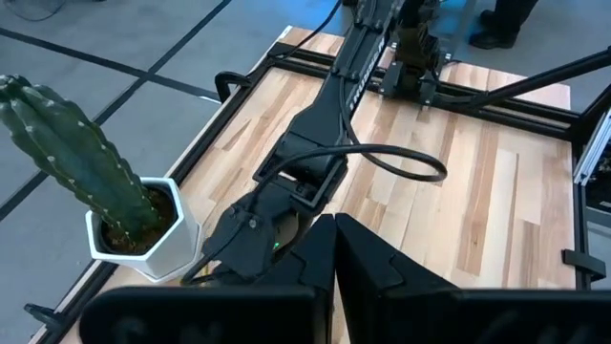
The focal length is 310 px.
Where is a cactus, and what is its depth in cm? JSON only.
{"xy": [67, 144], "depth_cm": 30.9}
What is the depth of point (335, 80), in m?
0.339
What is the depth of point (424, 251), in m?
0.538
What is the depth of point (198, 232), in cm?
55.0
